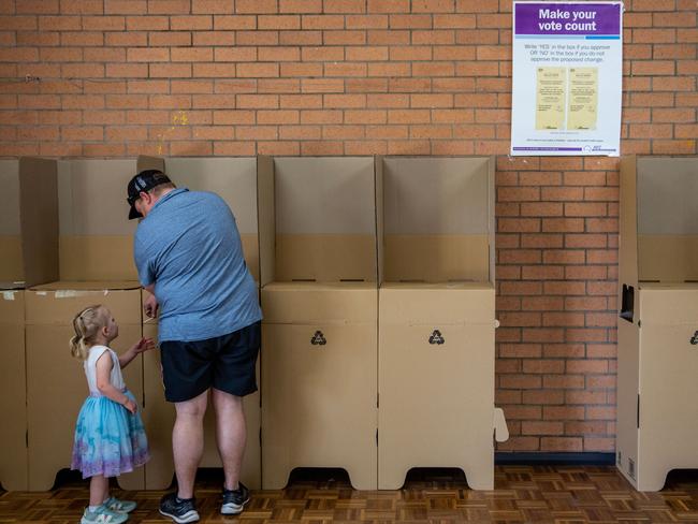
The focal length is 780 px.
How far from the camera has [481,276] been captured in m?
3.65

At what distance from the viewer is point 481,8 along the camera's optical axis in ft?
12.2

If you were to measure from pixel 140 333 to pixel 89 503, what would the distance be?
74cm

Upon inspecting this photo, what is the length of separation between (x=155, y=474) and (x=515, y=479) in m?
1.63

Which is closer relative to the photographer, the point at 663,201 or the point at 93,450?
the point at 93,450

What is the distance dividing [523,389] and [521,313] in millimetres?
375

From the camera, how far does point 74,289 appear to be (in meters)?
3.39

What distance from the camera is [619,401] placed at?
3.72 metres

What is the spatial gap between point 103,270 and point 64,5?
4.23 feet

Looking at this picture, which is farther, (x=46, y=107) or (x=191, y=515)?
(x=46, y=107)

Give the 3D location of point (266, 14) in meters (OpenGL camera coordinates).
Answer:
(-0.39, 1.19, -3.75)

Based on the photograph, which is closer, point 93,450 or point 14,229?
point 93,450

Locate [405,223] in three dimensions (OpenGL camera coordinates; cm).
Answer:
(27, 18, -371)

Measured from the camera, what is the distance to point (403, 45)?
3.75 metres

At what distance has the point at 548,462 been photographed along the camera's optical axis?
3.81 metres

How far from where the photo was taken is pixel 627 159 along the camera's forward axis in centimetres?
359

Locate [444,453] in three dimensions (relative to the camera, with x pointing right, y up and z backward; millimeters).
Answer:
(414, -835, -3400)

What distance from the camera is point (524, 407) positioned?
3.82 m

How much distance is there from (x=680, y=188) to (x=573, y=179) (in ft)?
1.58

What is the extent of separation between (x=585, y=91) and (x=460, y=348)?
141cm

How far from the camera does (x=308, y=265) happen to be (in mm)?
3713
